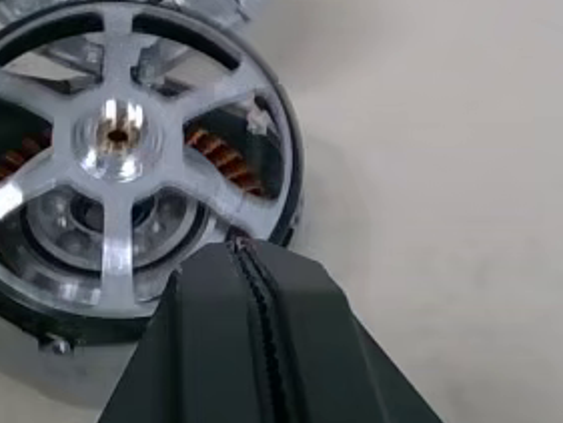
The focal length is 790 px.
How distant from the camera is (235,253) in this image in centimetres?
9.2

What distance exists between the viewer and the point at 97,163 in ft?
0.534

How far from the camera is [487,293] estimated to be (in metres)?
0.219

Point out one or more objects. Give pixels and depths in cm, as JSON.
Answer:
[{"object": "spoked rotor", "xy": [121, 151], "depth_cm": 16.5}]

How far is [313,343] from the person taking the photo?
2.88 inches

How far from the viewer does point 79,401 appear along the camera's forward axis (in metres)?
0.184

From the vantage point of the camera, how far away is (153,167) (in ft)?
0.537

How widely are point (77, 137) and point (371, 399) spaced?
0.365 feet

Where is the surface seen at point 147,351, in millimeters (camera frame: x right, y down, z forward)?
(-13, 14, 76)

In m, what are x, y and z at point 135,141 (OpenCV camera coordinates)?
(-0.031, -0.015, 0.166)

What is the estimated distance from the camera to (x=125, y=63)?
0.586 ft

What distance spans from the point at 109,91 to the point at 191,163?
2.5 cm

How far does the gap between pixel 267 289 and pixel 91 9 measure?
0.122m

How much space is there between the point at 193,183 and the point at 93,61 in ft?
0.135

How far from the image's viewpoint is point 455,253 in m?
0.226
